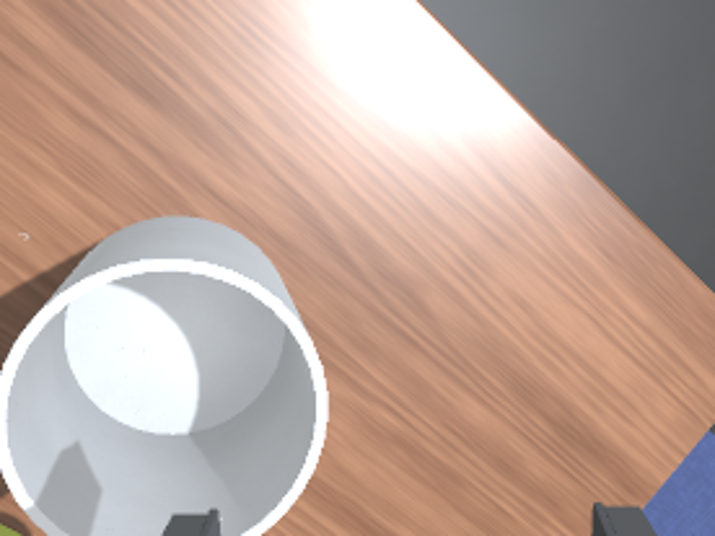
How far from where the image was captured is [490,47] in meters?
1.187

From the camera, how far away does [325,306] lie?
0.989 feet

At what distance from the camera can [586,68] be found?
122.1 cm

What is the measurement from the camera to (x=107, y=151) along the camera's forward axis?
0.910ft

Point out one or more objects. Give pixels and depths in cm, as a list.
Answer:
- mug (164,400): 29.2 cm

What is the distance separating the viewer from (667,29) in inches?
48.56

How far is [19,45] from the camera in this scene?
0.266 m

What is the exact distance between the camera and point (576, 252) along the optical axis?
0.316m

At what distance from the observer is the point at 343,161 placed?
293mm
